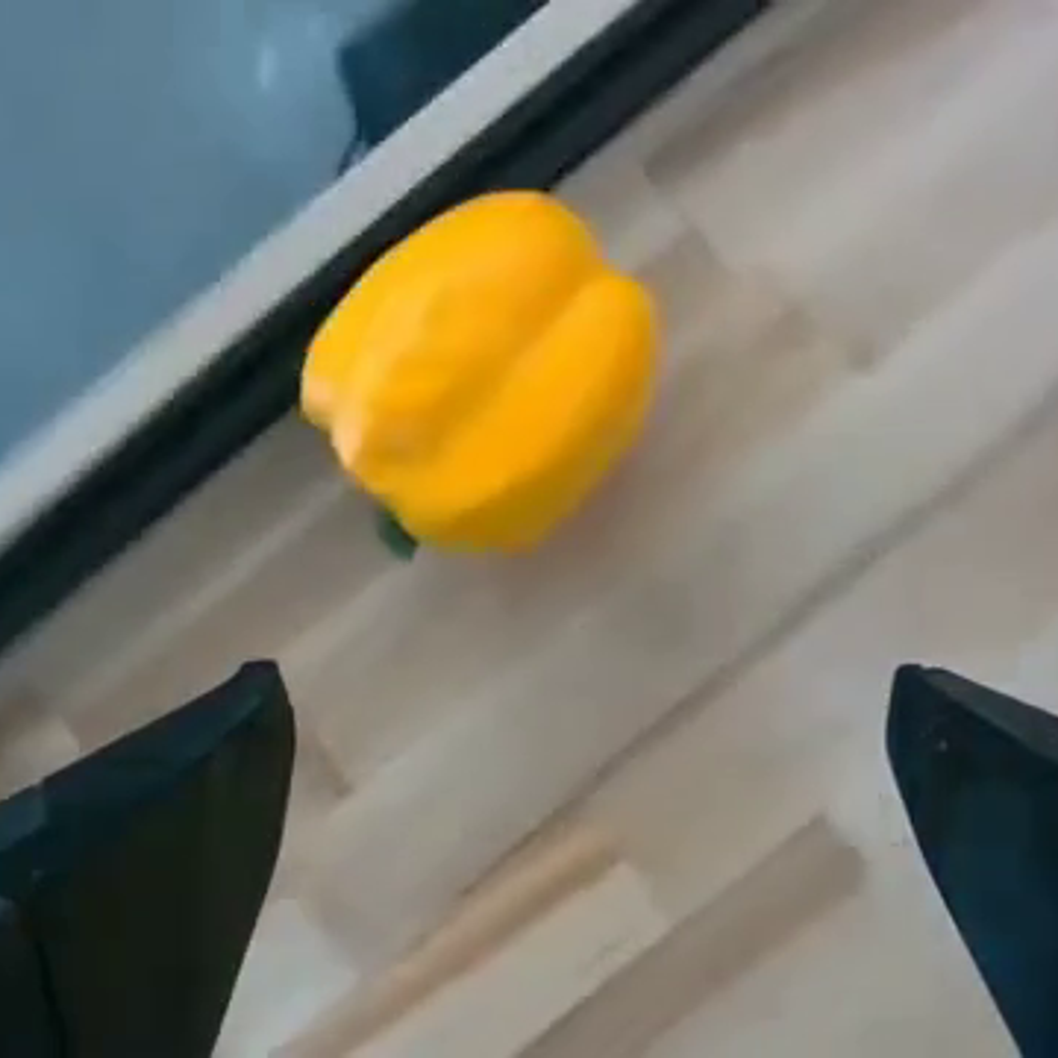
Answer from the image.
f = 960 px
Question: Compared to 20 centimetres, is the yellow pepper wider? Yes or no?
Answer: no

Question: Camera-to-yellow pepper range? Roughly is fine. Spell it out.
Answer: twenty-two centimetres

